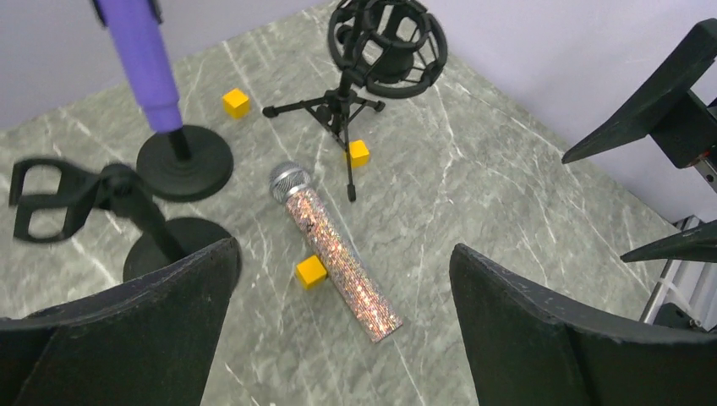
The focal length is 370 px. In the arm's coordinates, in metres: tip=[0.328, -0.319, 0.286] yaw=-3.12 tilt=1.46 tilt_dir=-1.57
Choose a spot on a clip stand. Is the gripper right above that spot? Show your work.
Clip stand: at (111, 190)
Going straight down, the gripper lands at: (300, 361)
Offset right in the picture ≈ -0.139 m
Offset up in the picture ≈ 0.065 m
Picture right, in the arm's axes = (cos(yaw), sin(yaw)) = (cos(-3.12), sin(-3.12)) = (-1.000, -0.022)
Picture up, in the arm's axes = (-sin(yaw), cos(yaw)) = (0.022, -1.000)
Move = offset right * picture right + offset up * picture up = -0.139 * (-1.000, -0.022) + 0.065 * (0.022, -1.000) = (0.140, -0.062) m
Goal = tip + move = (0.328, -0.319) + (0.140, -0.062) = (0.468, -0.381) m
Distance to move = sqrt(0.140^2 + (-0.062)^2) = 0.153 m
Lined up (within 0.02 m)? 0.153 >= 0.02, so no
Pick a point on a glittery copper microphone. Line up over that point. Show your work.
Glittery copper microphone: at (292, 190)
Going straight down, the gripper lands at: (300, 361)
Offset right in the picture ≈ -0.028 m
Offset up in the picture ≈ 0.174 m
Picture right, in the arm's axes = (cos(yaw), sin(yaw)) = (cos(-3.12), sin(-3.12)) = (-1.000, -0.022)
Picture up, in the arm's axes = (-sin(yaw), cos(yaw)) = (0.022, -1.000)
Move = offset right * picture right + offset up * picture up = -0.028 * (-1.000, -0.022) + 0.174 * (0.022, -1.000) = (0.032, -0.173) m
Goal = tip + move = (0.328, -0.319) + (0.032, -0.173) = (0.360, -0.492) m
Distance to move = sqrt(0.032^2 + (-0.173)^2) = 0.176 m
Lined up before the move (within 0.02 m)? 0.176 >= 0.02, so no
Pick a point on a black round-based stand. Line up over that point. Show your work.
Black round-based stand: at (185, 158)
Going straight down, the gripper lands at: (300, 361)
Offset right in the picture ≈ -0.158 m
Offset up in the picture ≈ 0.213 m
Picture right, in the arm's axes = (cos(yaw), sin(yaw)) = (cos(-3.12), sin(-3.12)) = (-1.000, -0.022)
Picture up, in the arm's axes = (-sin(yaw), cos(yaw)) = (0.022, -1.000)
Move = offset right * picture right + offset up * picture up = -0.158 * (-1.000, -0.022) + 0.213 * (0.022, -1.000) = (0.163, -0.210) m
Goal = tip + move = (0.328, -0.319) + (0.163, -0.210) = (0.491, -0.529) m
Distance to move = sqrt(0.163^2 + (-0.210)^2) = 0.266 m
Lined up before the move (within 0.02 m)? 0.266 >= 0.02, so no
